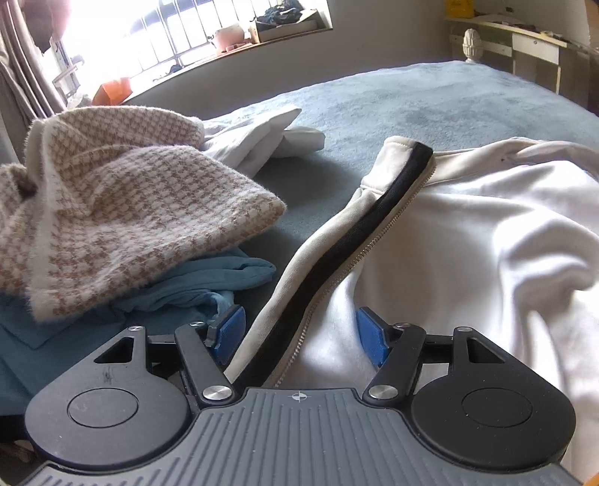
How much greater is the camera distance to the surface at (x=336, y=114) than to the surface at (x=85, y=149)?
[A] 122 mm
[B] 29 mm
[C] 249 mm
[D] 60 mm

C

Which of the two, the surface at (x=394, y=77) or the surface at (x=509, y=268), is further from the camera?
[A] the surface at (x=394, y=77)
[B] the surface at (x=509, y=268)

A

Which of the surface at (x=206, y=148) and the surface at (x=532, y=261) is at the front, depth-wise?
[A] the surface at (x=206, y=148)
[B] the surface at (x=532, y=261)

B

Any idea how far the surface at (x=206, y=148) is from the surface at (x=532, y=261)?
[A] 137 mm
[B] 238 mm
[C] 724 mm
[D] 415 mm

D

Guess how far the surface at (x=453, y=125) is from the lens.
[A] 782 mm
[B] 385 mm

B

Based on this photo, what's the distance between the surface at (x=509, y=268) and the surface at (x=85, y=149)?
[A] 232 mm
[B] 448 mm

B

